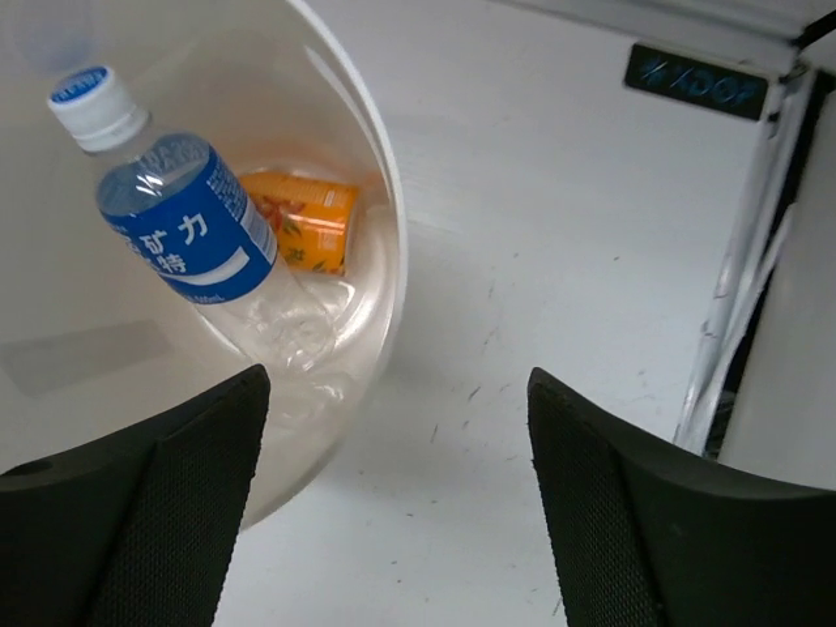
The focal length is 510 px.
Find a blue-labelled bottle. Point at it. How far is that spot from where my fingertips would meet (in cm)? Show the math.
Where the fingertips would meet: at (396, 378), depth: about 14.9 cm
Blue-labelled bottle: at (170, 196), depth: about 21.7 cm
Forward = object depth - fingertip depth = 21.7 - 14.9 = 6.8 cm
Right of the fingertips: about -9.9 cm
Down from the fingertips: about -7.0 cm
Distance = sqrt(forward^2 + right^2 + down^2) = sqrt(6.8^2 + (-9.9)^2 + (-7.0)^2) = 13.9 cm
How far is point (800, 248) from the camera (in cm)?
41.6
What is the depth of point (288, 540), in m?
0.410
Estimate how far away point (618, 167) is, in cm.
38.7
